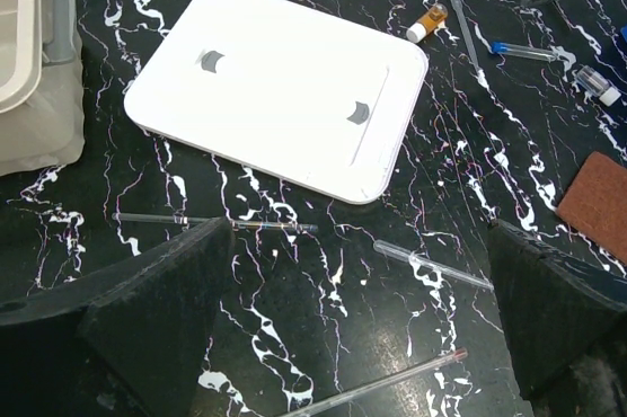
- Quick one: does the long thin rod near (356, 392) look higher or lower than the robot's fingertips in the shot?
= lower
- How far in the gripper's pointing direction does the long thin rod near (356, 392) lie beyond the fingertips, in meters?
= 0.020
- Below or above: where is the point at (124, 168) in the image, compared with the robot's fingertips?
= above
